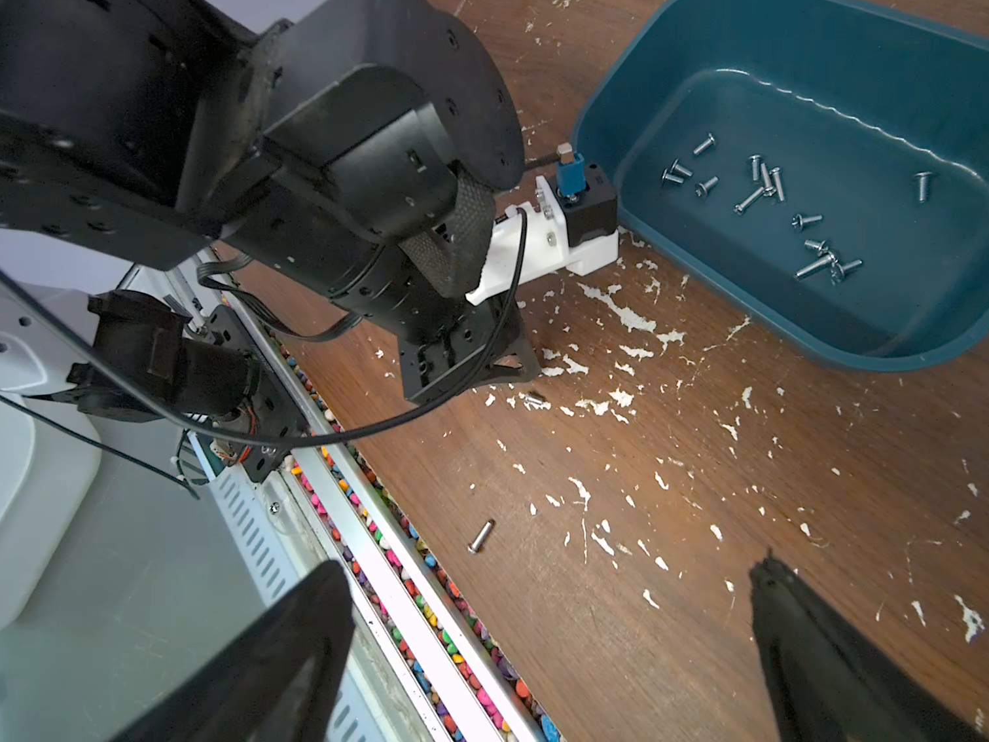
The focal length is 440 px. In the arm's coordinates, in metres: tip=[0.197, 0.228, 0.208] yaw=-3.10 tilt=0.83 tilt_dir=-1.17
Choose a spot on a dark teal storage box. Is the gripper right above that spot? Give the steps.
Dark teal storage box: at (863, 93)
Spot straight below the gripper: (665, 523)
Offset right in the picture ~ 0.142 m
Offset up in the picture ~ 0.239 m
Picture right, in the arm's axes = (cos(yaw), sin(yaw)) = (cos(-3.10), sin(-3.10)) = (-0.999, -0.042)
Picture up, in the arm's axes = (-sin(yaw), cos(yaw)) = (0.042, -0.999)
Move = offset right * picture right + offset up * picture up = 0.142 * (-0.999, -0.042) + 0.239 * (0.042, -0.999) = (-0.132, -0.245) m
New position = tip + move = (0.197, 0.228) + (-0.132, -0.245) = (0.065, -0.017) m
Distance to move = sqrt((-0.132)**2 + (-0.245)**2) = 0.278 m
Lined up (within 0.02 m)? 0.278 >= 0.02, so no
